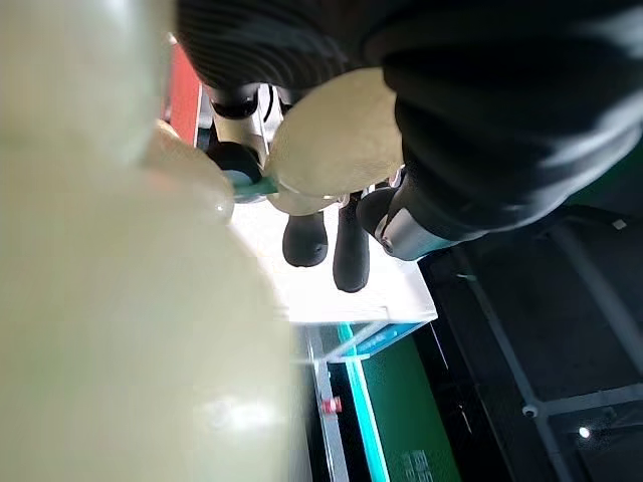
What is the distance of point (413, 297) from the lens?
1013 mm

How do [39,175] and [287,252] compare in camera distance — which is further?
[287,252]

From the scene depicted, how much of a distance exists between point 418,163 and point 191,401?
0.072 meters

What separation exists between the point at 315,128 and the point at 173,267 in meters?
0.056

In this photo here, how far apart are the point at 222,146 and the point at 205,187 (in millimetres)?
39

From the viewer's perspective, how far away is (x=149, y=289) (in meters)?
0.068

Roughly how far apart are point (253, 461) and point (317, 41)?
10.0cm

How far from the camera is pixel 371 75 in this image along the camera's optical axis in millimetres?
80

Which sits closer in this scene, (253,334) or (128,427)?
(128,427)

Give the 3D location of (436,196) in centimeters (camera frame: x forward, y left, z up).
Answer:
(6.9, -2.4, 1.4)

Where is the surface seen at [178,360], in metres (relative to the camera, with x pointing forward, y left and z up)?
(0.070, 0.033, -0.022)

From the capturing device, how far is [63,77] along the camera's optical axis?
57mm

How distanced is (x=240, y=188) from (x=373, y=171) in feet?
0.154

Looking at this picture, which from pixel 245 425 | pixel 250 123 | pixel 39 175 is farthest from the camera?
pixel 250 123

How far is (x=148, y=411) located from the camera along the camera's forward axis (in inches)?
2.56

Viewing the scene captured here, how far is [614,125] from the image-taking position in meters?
0.044

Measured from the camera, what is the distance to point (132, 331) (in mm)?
65

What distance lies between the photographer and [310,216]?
0.387 feet

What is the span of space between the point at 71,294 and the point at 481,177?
80mm

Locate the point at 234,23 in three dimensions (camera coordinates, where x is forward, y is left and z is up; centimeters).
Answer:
(6.4, 1.9, 4.8)

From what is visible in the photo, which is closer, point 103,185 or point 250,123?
point 103,185

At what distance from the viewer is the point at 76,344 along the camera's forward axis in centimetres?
6.0

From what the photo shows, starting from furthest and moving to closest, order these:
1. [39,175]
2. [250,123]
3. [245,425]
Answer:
[250,123] > [245,425] > [39,175]
